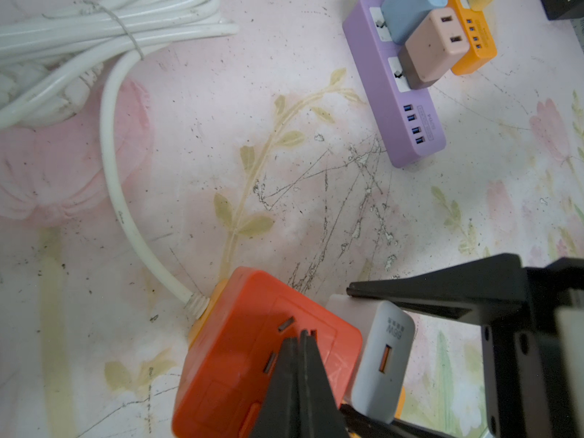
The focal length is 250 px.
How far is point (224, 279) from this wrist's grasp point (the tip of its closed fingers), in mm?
96

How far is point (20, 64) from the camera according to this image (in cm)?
15.4

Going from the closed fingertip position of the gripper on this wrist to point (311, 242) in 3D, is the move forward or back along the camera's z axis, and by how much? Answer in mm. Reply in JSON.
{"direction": "forward", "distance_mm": 112}

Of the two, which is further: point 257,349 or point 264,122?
point 264,122

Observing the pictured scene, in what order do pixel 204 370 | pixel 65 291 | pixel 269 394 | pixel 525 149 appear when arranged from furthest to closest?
1. pixel 525 149
2. pixel 65 291
3. pixel 204 370
4. pixel 269 394

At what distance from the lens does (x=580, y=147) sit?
406mm

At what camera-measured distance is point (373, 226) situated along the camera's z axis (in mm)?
233

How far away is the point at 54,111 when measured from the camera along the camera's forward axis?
0.158 meters

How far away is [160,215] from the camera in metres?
0.171

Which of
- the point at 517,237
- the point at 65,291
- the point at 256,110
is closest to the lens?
the point at 65,291

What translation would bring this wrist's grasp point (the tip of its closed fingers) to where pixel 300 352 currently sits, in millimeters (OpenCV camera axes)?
(1, -6, -11)

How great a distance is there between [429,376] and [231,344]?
0.229m

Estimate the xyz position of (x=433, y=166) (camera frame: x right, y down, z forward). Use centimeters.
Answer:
(16.0, -5.6, 27.3)

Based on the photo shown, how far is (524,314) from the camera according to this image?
100mm

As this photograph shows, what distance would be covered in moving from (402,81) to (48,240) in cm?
29.6

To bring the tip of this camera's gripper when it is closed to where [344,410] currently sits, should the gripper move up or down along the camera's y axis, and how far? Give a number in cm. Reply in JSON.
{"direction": "down", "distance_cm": 4.0}

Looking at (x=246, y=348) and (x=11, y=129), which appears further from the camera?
(x=11, y=129)

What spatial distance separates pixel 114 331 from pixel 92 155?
10.7 cm

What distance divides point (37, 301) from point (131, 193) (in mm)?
75

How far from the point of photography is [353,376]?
0.388 ft

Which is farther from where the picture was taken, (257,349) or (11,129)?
(11,129)

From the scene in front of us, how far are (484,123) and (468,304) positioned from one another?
12.52 inches

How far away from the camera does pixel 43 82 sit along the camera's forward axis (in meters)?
0.155

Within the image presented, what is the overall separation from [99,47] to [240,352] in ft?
0.671

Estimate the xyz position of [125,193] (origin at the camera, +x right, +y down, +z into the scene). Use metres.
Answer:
(-0.111, -0.016, 0.166)

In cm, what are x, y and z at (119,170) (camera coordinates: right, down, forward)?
(-11.5, -3.1, 16.6)

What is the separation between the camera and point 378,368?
0.123 m
